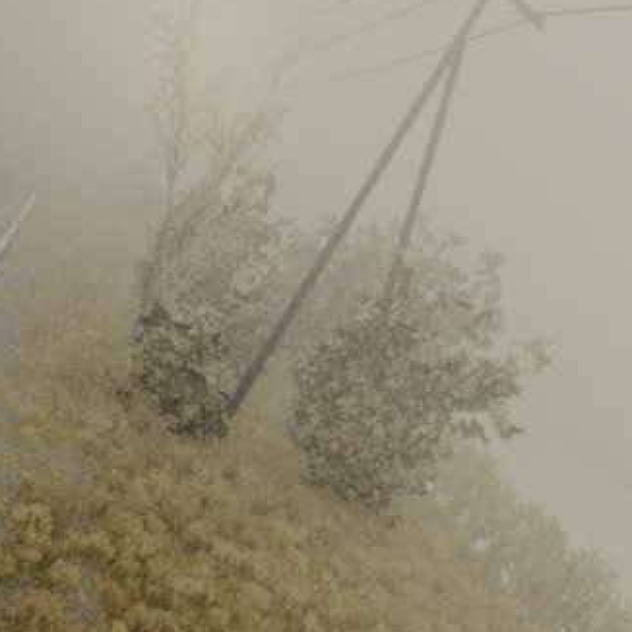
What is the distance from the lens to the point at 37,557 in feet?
24.1

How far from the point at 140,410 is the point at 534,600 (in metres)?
10.2

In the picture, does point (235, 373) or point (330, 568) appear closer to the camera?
point (330, 568)

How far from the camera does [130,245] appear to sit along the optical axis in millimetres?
31880

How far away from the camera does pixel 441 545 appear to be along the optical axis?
14.5 m

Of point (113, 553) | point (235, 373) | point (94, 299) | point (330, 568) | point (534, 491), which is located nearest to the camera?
point (113, 553)

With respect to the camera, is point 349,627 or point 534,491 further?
point 534,491

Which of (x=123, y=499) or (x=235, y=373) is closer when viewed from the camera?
(x=123, y=499)

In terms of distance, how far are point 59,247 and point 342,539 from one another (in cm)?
1823

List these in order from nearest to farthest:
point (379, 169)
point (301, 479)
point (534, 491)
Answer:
1. point (301, 479)
2. point (379, 169)
3. point (534, 491)

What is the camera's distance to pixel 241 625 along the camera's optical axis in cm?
792

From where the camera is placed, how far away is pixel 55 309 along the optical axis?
1783 centimetres

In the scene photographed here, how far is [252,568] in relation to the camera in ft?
34.1

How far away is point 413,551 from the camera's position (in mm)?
13250

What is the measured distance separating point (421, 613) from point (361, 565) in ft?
4.74

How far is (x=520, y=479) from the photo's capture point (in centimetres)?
3124

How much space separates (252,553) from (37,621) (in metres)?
4.46

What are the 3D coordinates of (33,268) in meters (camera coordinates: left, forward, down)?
(9.25, 20.65, -1.40)

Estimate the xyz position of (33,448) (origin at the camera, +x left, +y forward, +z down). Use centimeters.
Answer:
(477, 1013, 228)

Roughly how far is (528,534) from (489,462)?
6.28m
